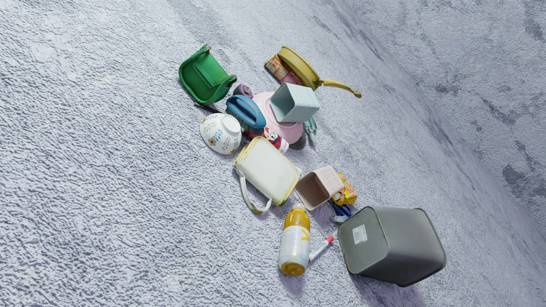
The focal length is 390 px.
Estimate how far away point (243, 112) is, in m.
0.995
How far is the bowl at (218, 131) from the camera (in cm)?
98.6
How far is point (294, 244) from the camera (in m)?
0.902
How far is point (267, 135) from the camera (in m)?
1.072
